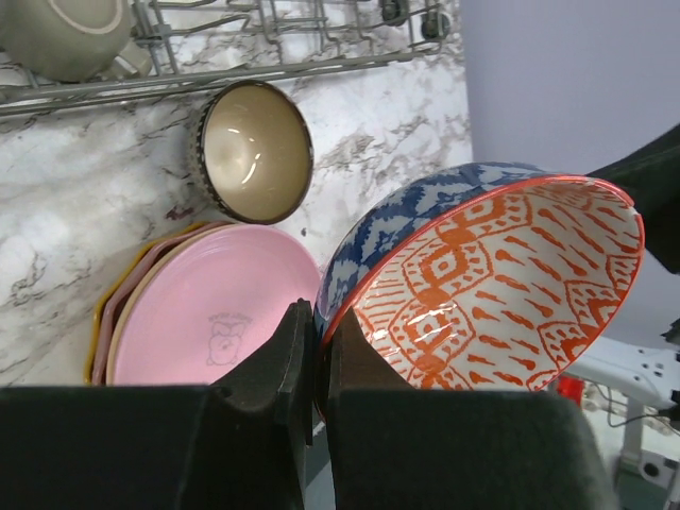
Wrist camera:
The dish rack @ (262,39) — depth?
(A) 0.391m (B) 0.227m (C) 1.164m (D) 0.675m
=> A
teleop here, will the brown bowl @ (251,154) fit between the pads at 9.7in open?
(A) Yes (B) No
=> A
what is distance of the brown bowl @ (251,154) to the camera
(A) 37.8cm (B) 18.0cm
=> A
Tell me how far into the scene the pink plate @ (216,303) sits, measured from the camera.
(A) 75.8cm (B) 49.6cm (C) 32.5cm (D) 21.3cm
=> C
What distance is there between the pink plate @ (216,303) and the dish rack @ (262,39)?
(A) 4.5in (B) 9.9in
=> B
